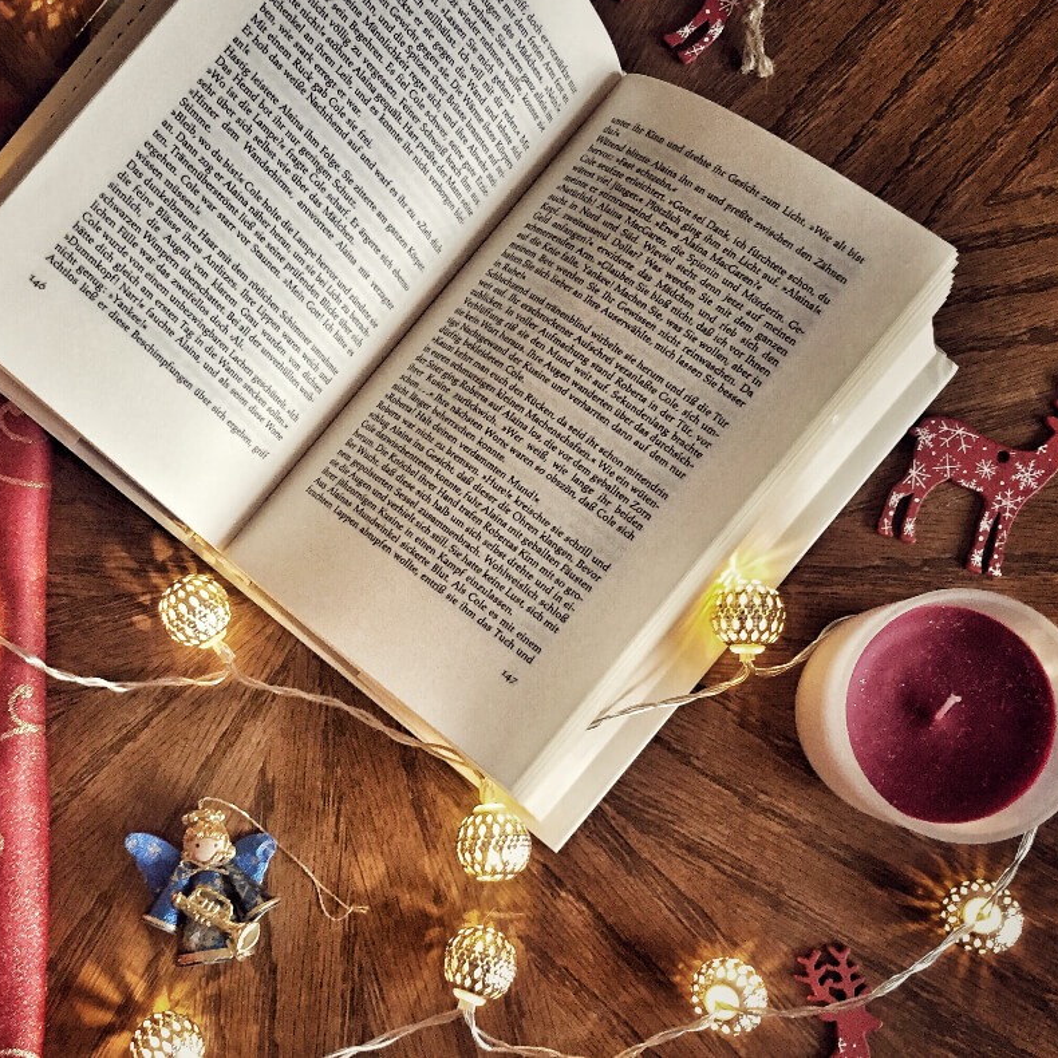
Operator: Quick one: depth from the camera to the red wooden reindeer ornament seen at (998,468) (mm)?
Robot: 444
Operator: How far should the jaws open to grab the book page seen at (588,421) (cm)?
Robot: 10.6
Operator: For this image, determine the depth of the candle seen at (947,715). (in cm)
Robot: 42.7
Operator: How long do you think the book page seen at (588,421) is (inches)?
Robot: 7.3
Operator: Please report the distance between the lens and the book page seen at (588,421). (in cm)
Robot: 42.5
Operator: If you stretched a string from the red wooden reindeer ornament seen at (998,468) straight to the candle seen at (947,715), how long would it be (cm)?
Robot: 7.4
